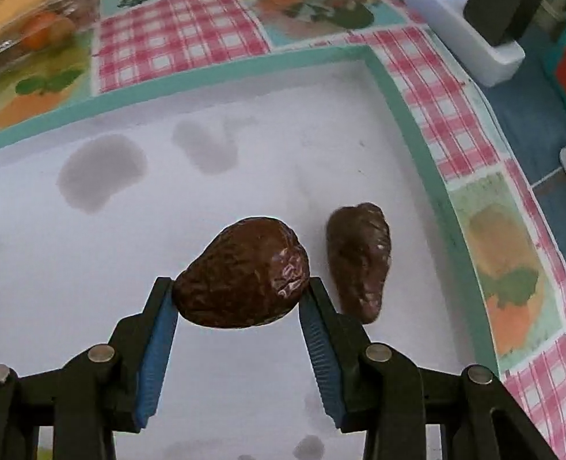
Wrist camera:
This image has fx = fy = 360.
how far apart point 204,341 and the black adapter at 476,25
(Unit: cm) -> Looks like 29.1 centimetres.
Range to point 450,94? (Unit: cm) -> Approximately 22.0 centimetres.
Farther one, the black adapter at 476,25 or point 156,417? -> My answer is the black adapter at 476,25.
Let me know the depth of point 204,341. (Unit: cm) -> Around 16.8 centimetres.
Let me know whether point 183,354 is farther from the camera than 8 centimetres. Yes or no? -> Yes.
